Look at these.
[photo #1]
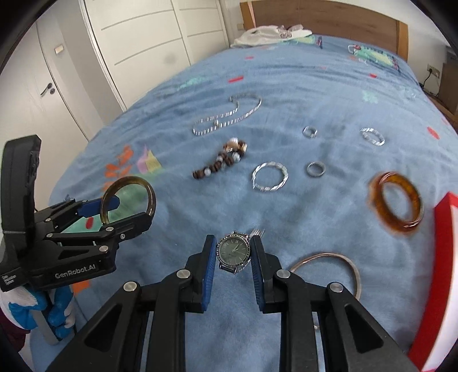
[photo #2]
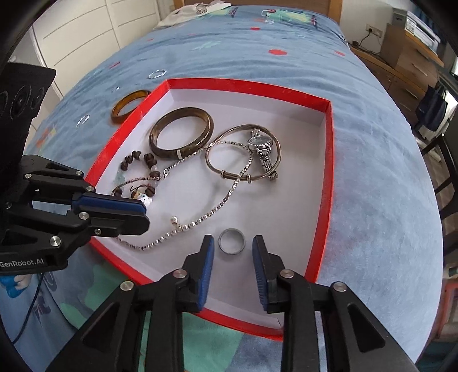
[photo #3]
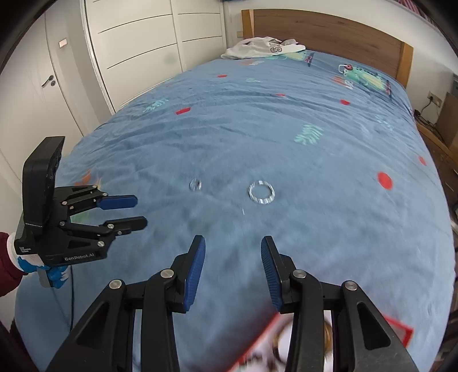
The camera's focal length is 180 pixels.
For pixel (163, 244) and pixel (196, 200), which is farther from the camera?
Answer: Pixel (196, 200)
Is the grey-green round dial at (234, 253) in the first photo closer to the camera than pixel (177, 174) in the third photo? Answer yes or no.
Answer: Yes
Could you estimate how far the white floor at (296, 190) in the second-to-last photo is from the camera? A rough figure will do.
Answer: About 14 centimetres
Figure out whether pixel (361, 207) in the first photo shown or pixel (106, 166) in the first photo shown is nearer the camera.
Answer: Pixel (361, 207) in the first photo shown
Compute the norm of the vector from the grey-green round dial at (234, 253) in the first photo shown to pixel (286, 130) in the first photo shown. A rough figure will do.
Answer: About 19 centimetres
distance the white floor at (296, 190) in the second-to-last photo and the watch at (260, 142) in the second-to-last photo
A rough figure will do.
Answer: About 6 centimetres
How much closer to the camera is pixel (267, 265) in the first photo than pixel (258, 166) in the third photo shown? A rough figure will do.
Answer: 22 centimetres
